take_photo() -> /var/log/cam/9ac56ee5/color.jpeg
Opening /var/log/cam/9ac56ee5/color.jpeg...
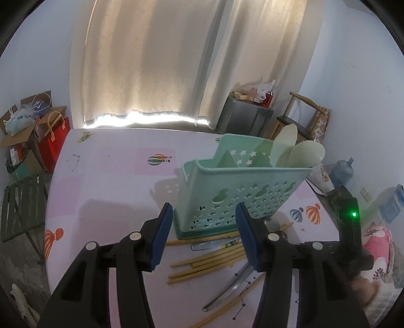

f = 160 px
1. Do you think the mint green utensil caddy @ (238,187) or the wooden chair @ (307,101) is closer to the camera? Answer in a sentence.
Pretty sure it's the mint green utensil caddy.
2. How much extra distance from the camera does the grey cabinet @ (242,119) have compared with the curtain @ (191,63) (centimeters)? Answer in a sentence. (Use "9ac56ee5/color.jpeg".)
That's about 29.5 cm.
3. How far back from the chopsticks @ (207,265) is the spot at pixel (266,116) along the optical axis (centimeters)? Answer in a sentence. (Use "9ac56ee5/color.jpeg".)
That's about 134.5 cm.
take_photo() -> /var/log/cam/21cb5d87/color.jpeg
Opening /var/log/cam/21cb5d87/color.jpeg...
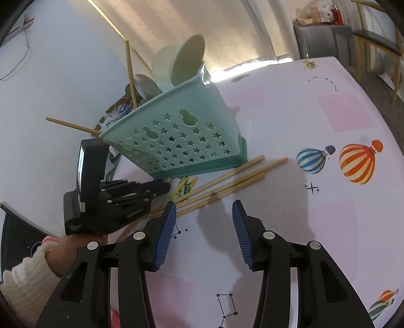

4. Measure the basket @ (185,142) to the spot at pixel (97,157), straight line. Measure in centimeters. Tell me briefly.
~11.0 cm
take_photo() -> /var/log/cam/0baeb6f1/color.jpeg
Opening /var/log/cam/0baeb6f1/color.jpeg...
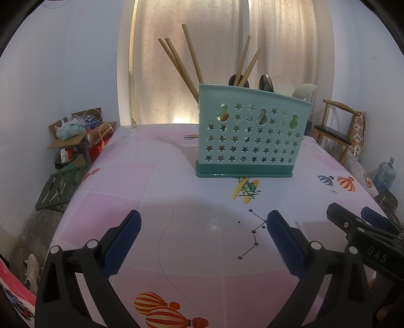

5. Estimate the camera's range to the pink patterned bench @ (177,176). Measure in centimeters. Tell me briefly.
25.1 cm.
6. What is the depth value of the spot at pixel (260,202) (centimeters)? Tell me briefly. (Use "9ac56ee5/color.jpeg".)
Around 21.6 cm.
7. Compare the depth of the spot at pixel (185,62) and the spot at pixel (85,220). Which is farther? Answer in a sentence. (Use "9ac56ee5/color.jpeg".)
That would be the spot at pixel (185,62).
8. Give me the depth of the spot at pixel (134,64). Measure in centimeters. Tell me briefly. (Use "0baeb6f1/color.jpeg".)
Roughly 111.3 cm from the viewpoint.
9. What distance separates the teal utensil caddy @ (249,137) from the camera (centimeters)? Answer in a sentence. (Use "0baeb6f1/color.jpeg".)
The camera is 22.5 cm from the teal utensil caddy @ (249,137).
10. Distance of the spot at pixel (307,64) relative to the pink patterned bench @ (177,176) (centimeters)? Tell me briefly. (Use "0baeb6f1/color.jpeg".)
About 196.9 cm, straight-line.
